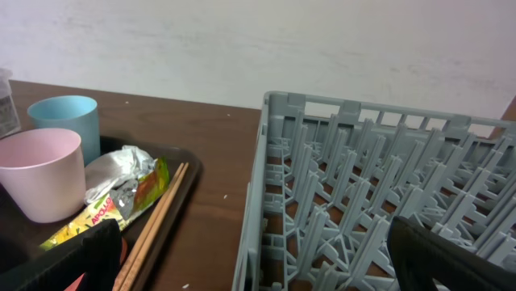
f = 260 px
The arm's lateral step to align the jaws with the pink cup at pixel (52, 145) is 22.5 cm to the left.
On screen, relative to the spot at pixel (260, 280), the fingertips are higher.
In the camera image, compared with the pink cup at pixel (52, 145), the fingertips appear lower.
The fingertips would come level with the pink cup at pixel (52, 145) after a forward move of 18.6 cm.
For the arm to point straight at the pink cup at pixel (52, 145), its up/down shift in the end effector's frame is 4.9 cm down.
